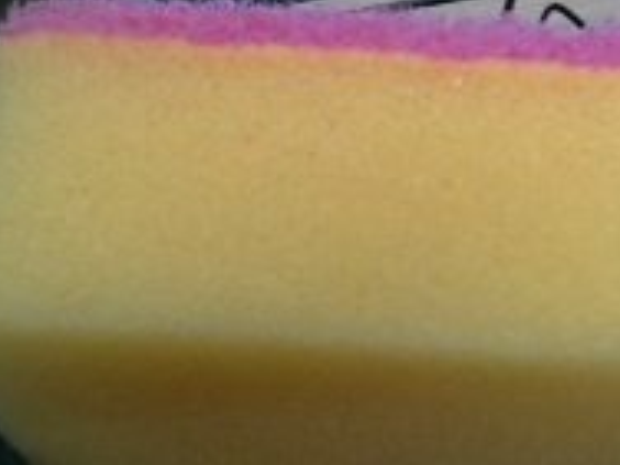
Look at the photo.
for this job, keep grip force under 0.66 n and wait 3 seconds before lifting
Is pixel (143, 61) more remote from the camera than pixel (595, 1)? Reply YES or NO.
NO.
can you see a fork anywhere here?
no, there's no fork
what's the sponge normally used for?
scrubbing and washing dishes
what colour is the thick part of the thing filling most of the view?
the thick part is yellow.
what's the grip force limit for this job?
0.66 n
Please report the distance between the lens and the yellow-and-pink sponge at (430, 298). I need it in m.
It's about 0.040m away.
